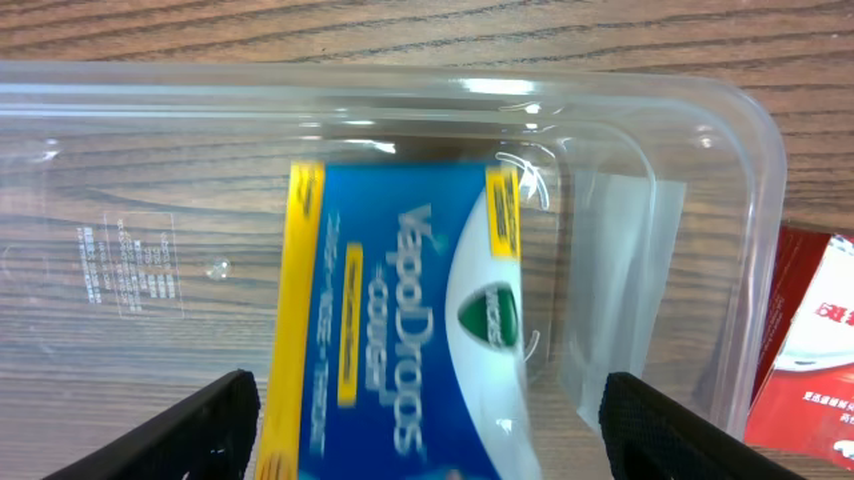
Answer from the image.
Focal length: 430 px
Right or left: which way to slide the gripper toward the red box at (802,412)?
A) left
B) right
B) right
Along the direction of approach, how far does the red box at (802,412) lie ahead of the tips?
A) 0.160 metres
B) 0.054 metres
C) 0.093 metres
B) 0.054 metres
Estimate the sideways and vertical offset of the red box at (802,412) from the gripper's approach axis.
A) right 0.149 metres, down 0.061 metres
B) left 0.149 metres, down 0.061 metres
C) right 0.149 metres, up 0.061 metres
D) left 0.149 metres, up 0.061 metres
A) right 0.149 metres, down 0.061 metres
